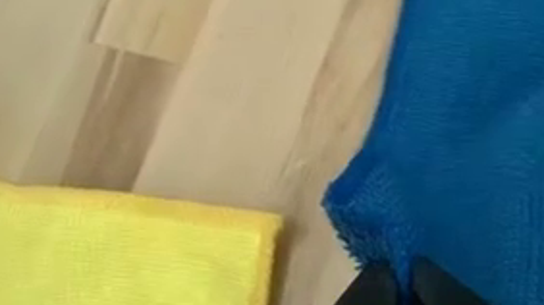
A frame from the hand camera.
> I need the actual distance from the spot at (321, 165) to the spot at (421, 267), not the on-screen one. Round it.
0.07 metres
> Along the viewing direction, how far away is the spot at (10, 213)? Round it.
0.20 metres
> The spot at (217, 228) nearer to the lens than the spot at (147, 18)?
yes
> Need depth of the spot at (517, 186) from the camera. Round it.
0.13 metres
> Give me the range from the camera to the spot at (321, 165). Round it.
0.17 metres
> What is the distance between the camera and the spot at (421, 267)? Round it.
0.10 metres
